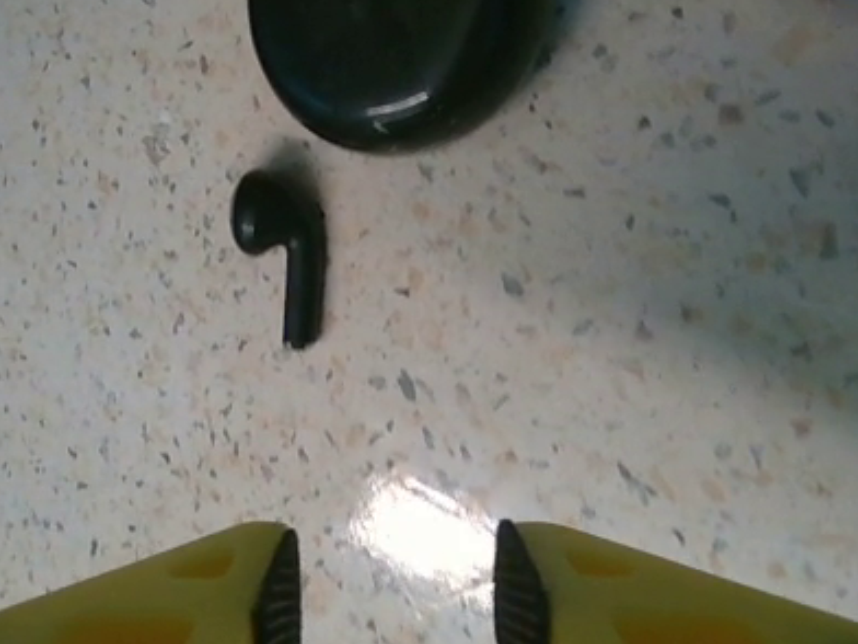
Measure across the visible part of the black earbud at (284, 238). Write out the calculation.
Actual size ~ 2.8 cm
Edge pixels: (252, 172), (321, 313)
Apparent size = sqrt((321 - 252)**2 + (313 - 172)**2) = 157 px
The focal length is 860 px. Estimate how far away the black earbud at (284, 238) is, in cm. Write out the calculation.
Depth = focal length * actual size / apparent size = 860 * 2.8 / 157 = 15.3 cm
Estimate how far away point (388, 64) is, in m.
0.121
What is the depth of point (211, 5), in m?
0.164
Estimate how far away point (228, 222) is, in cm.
16.6
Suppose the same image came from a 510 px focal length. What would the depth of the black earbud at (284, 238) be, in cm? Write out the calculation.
Depth = focal length * actual size / apparent size = 510 * 2.8 / 157 = 9.1 cm
